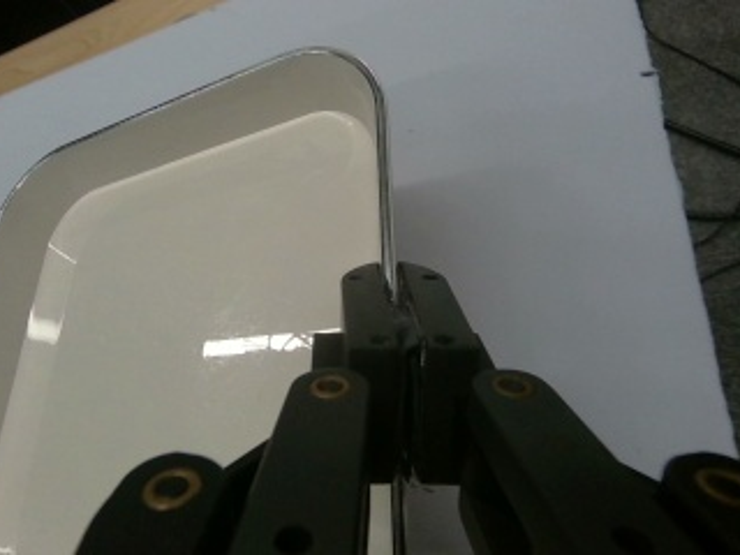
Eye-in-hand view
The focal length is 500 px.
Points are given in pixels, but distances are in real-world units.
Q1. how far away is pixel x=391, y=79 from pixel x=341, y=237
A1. 7.4 centimetres.

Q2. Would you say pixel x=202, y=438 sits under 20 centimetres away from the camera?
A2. Yes.

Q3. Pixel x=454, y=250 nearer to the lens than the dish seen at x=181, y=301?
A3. Yes.

